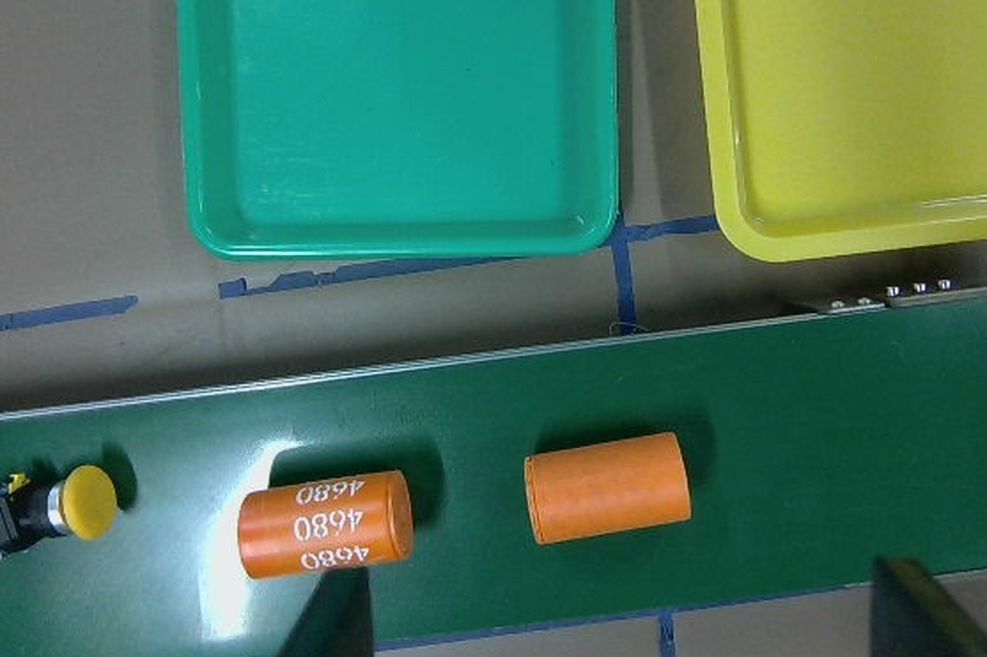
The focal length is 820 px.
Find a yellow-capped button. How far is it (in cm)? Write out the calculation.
Position in the image: (87, 500)
Edge pixels: (89, 466), (89, 539)
Span in the image = 539 − 466 = 73 px
Real span ≈ 3.8 cm
Distance = focal length × real span ÷ span in the image = 820 × 3.8 ÷ 73 = 42.7 cm
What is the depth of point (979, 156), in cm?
50.2
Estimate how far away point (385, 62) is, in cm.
50.0
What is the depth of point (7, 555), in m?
0.433
